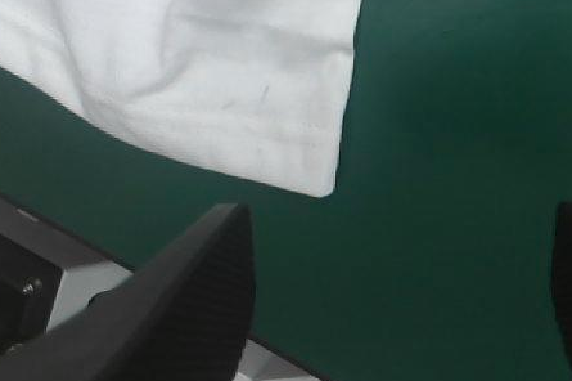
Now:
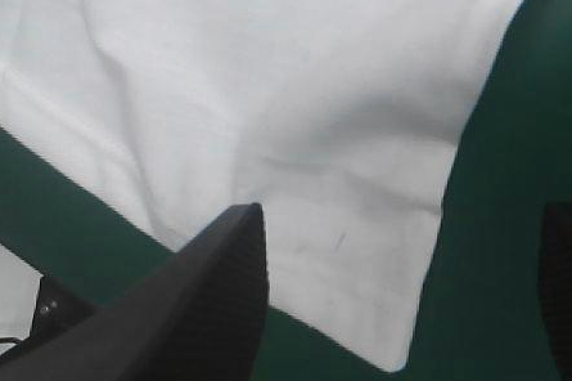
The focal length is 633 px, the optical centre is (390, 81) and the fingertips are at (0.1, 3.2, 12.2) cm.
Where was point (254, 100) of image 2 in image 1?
out of view
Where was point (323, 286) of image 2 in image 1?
[252, 137]
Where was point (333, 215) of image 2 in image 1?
[257, 70]
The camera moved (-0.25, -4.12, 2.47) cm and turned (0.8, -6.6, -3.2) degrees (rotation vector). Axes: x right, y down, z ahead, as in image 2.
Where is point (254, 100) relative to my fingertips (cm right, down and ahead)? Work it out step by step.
In image 1: out of view, so can't triangulate
Depth ≈ 18.3 cm
Right of the camera = (x - centre x) × depth / focal length = (254 - 390) × 18.3 / 633 = -3.9 cm
Down from the camera = (y - centre y) × depth / focal length = (100 - 81) × 18.3 / 633 = 0.5 cm
From the fingertips = (right, down, depth) - fingertips = (-3.9, 0.5, 18.3) - (0.1, 3.2, 12.2) = (-4.0, -2.7, 6.1) cm
Would closing now pinch that exact spot? no
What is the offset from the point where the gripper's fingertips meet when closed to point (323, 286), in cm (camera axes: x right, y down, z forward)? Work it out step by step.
In image 1: (252, 137)
Lens distortion: small
With the camera's turn undone = (252, 137) rotated by (-0.8, 6.6, 3.2) degrees = (324, 139)
Disparity in y = 139 - 286 = -147 px
Pixels from centre = 139 - 81 = 58 px
Depth = (focal length × move down - pixels from centre × move ahead) / disparity = (633 × (-4.12) - 58 × 2.47) / (-147) = (-2607.96 - 143.26) / (-147) = -2751.22 / (-147) = 18.7 cm
Right of the camera = (x - centre x) × depth / focal length = (323 - 390) × 18.7 / 633 = -2.0 cm
Down from the camera = (y - centre y) × depth / focal length = (286 - 81) × 18.7 / 633 = 6.1 cm
From the fingertips = (right, down, depth) - fingertips = (-2.0, 6.1, 18.7) - (0.1, 3.2, 12.2) = (-2.1, 2.9, 6.5) cm
Would closing now pinch that exact spot? no
